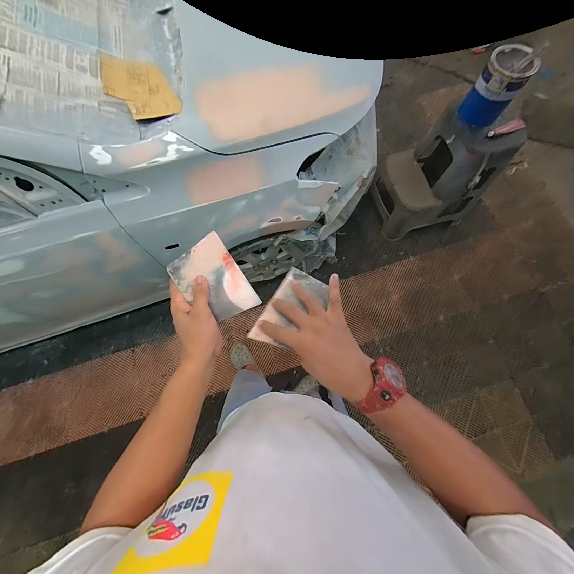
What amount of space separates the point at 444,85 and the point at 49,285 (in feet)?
8.889

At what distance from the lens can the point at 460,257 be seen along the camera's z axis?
5.151 feet

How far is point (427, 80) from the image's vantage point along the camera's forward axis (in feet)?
6.250

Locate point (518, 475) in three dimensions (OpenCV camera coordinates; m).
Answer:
(1.134, 0.925, 1.213)

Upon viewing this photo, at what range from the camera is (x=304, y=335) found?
1.113 ft

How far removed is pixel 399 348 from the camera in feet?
4.711

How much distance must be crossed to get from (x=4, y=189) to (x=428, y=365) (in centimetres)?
181.9

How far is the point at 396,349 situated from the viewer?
1.432 meters

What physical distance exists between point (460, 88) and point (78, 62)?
2.344 m

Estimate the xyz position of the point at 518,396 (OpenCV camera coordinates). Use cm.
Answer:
(121.3, 57.4, 130.1)

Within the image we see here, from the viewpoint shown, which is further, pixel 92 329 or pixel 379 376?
pixel 92 329

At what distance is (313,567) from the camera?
0.605ft

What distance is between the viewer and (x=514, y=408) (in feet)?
4.239

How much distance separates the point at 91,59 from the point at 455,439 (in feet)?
3.868

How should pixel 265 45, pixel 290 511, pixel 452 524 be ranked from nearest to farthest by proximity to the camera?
1. pixel 290 511
2. pixel 452 524
3. pixel 265 45

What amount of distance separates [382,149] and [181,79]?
1.468 m

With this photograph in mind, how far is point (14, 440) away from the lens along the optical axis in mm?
1387

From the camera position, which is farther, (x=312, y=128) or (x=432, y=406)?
(x=432, y=406)

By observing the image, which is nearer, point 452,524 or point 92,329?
point 452,524

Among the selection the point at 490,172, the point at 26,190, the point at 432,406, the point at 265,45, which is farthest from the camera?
the point at 432,406

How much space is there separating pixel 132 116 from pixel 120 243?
0.370 m

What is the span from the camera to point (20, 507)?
1.315 metres

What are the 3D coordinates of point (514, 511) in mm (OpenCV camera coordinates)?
(248, 244, 269)
